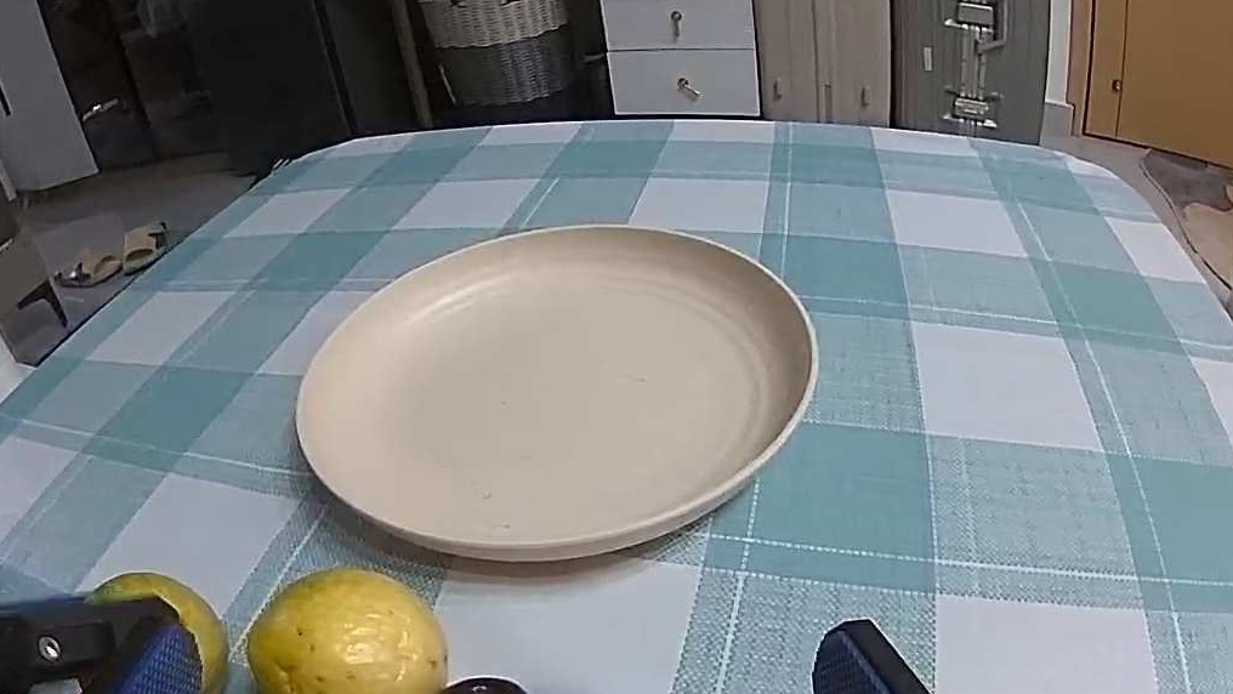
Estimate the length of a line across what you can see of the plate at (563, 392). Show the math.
Physical span ≈ 19.0 cm
Edges: (298, 437), (814, 351)
Apparent span = √((814 - 298)² + (437 - 351)²) = 523 px
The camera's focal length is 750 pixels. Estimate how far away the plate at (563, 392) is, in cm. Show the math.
Distance from the camera = focal length · physical span / apparent span = 750 · 19.0 / 523 = 27.2 cm
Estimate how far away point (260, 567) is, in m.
0.254
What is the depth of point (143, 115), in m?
2.278
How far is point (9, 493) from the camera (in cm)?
32.1
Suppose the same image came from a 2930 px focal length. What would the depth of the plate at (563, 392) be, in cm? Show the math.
Distance from the camera = focal length · physical span / apparent span = 2930 · 19.0 / 523 = 106.4 cm
